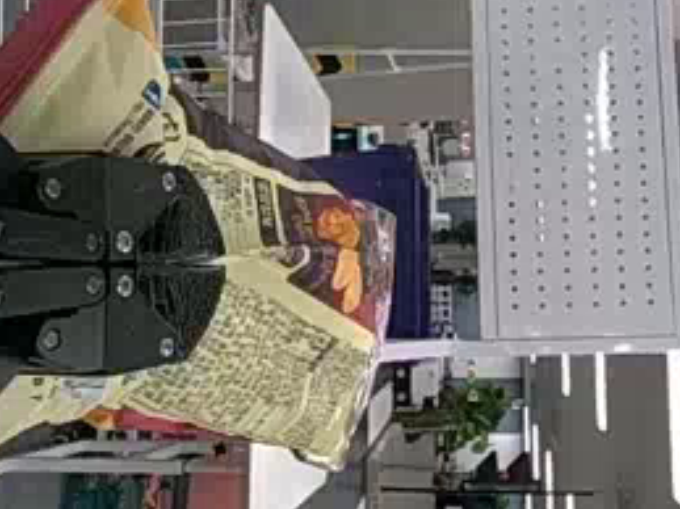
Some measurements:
Work out which of point (371, 135) and point (74, 449) is closer to the camera.
a) point (74, 449)
b) point (371, 135)
-> a) point (74, 449)
Measure point (303, 40) to point (371, 135), straight line.
a) 0.51 meters
b) 0.24 meters
c) 1.07 meters
-> c) 1.07 meters
Is it the case that point (571, 282) is closer to the camera than point (332, 74)?
a) Yes
b) No
-> a) Yes
For point (303, 40) and point (670, 114), how much farther from the camera is the first?
a) 6.60 meters
b) 1.93 meters
c) 3.57 meters
-> b) 1.93 meters
